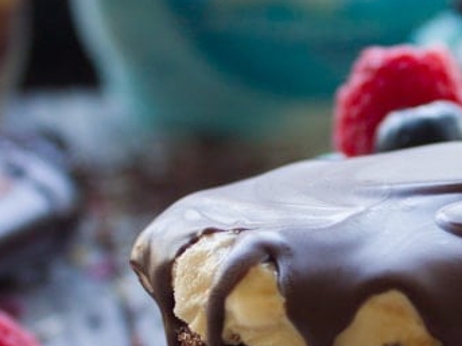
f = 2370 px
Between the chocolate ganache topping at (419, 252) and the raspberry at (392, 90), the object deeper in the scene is the raspberry.
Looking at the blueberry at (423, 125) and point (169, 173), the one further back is point (169, 173).
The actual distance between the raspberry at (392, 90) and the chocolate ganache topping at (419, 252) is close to 9.5 cm.
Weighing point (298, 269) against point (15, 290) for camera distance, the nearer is point (298, 269).
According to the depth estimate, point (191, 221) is 37.0 cm from the camera.
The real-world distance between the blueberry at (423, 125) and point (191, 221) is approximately 5.9 cm.
